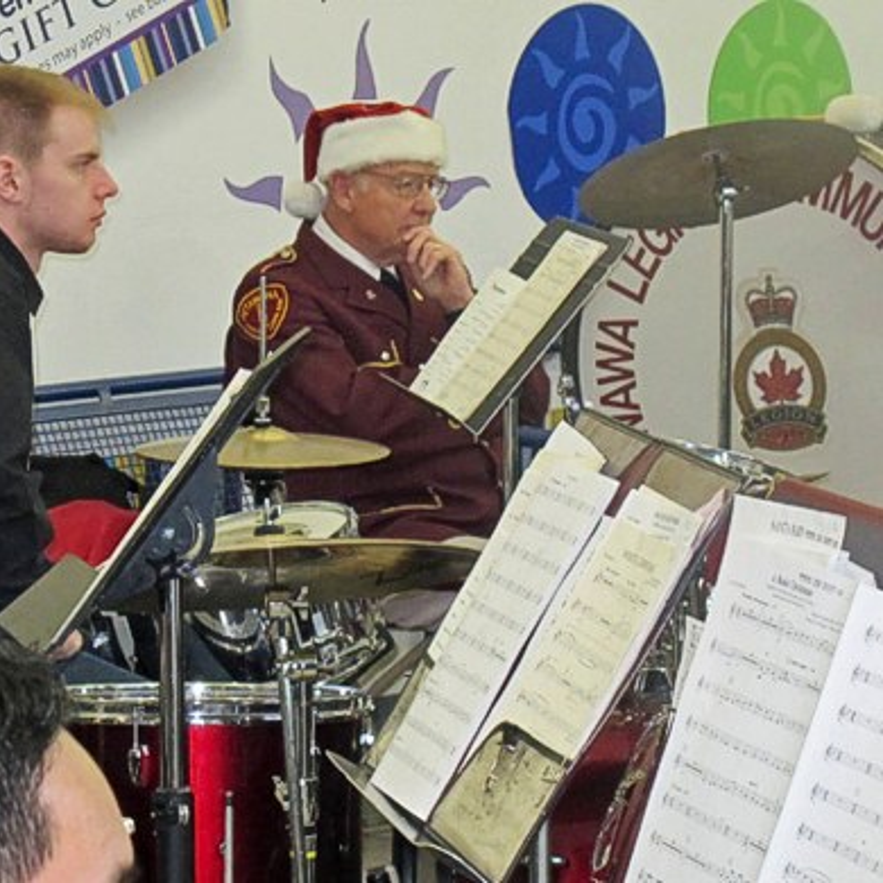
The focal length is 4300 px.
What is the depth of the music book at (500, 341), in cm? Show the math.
Edges: (588, 225), (442, 413)
Actual span: about 29.7 cm
Apparent span = sqrt((588 - 442)^2 + (413 - 225)^2) = 238 px
Distance from the camera = focal length * actual span / apparent span = 4300 * 29.7 / 238 = 536.6 cm
